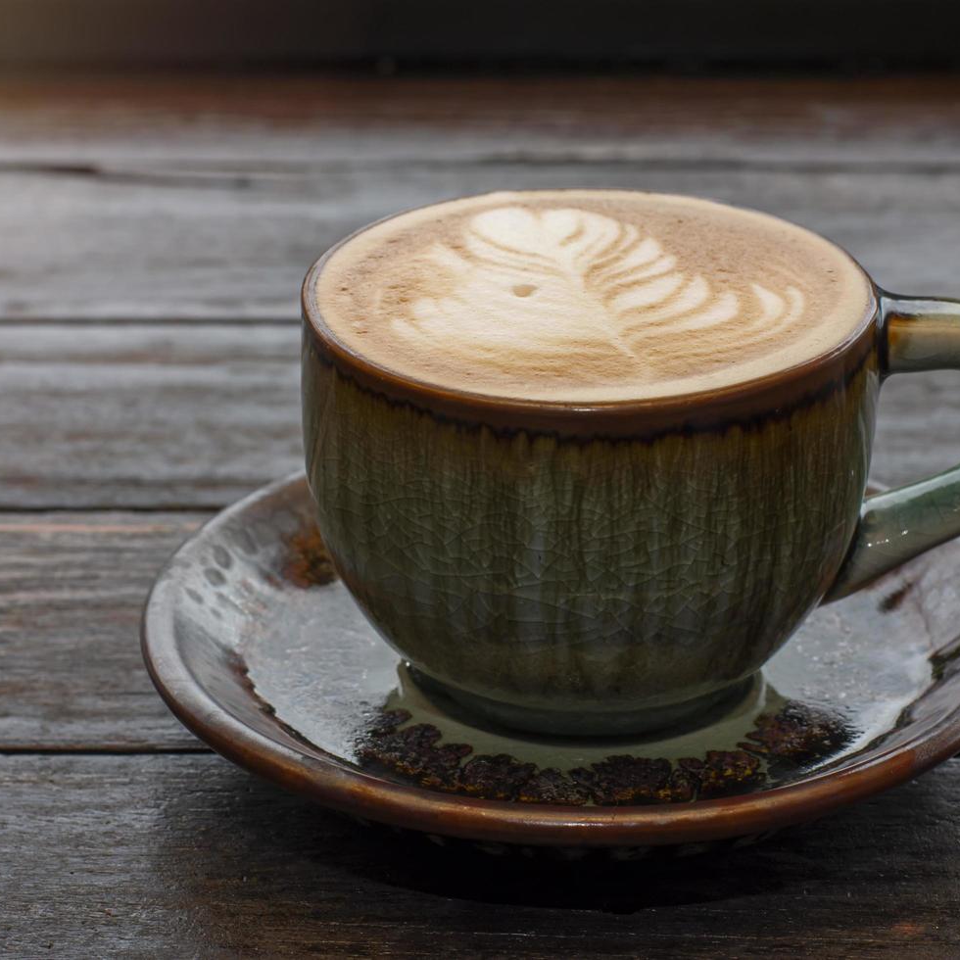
> Checking: how far is the saucer rim at 559,816 from my camera right now? I need it in cm.
37.5 centimeters
> How far off is the green ceramic cup at 643,517 from the saucer rim at 559,816? I need it in cm.
5.0 centimeters
> Could you estimate how far the coffee at 590,294 is from the camera? I need it in cm.
42.2 centimeters
